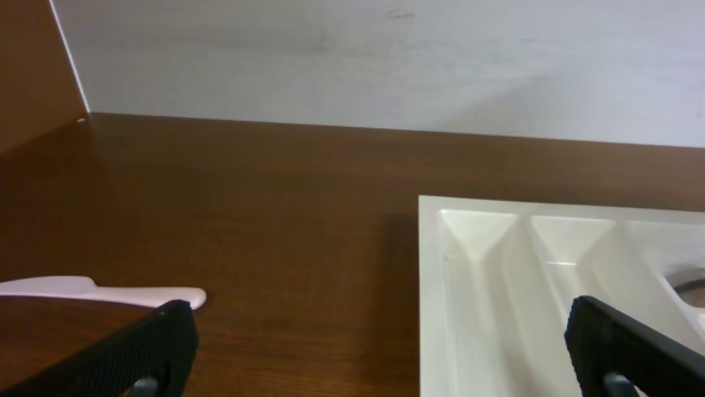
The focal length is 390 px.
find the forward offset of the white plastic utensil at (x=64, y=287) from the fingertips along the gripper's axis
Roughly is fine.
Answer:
~0.18 meters.
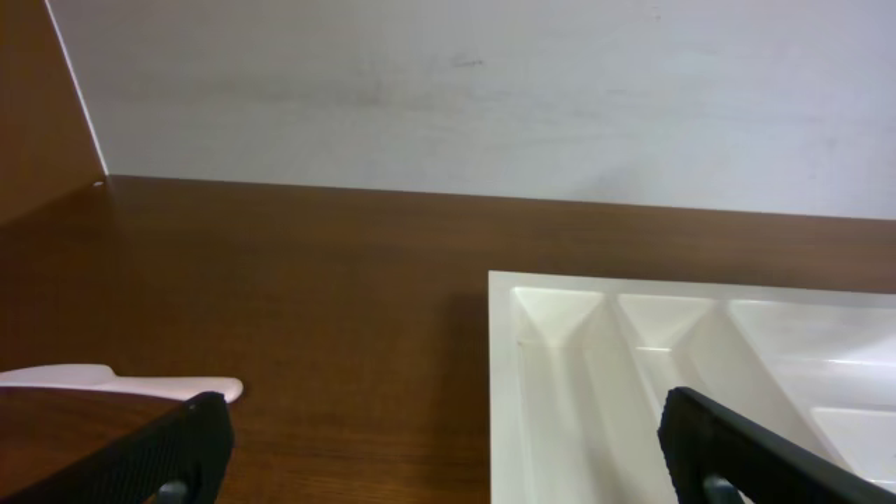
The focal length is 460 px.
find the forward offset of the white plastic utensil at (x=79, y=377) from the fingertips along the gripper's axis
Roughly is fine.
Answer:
~0.18 meters.
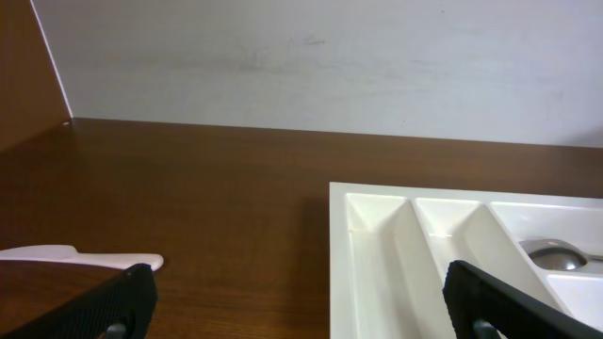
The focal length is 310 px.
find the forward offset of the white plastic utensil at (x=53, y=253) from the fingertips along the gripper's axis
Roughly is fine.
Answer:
~0.18 meters.
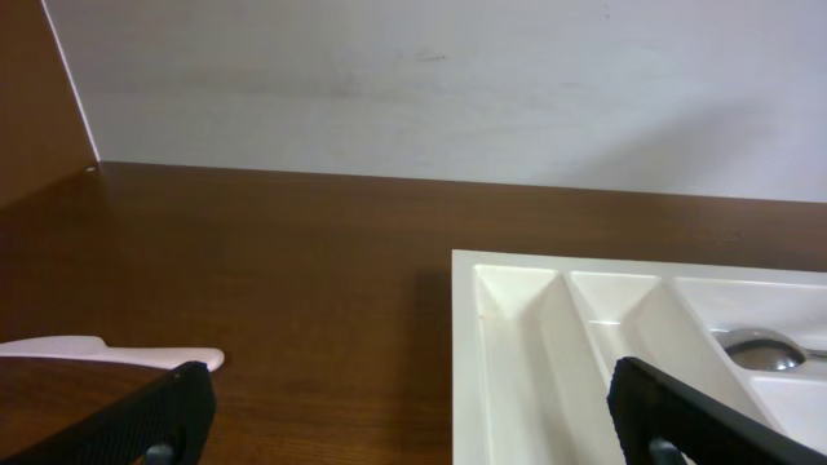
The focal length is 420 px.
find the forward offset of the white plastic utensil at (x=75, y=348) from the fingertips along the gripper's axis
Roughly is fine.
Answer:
~0.18 meters.
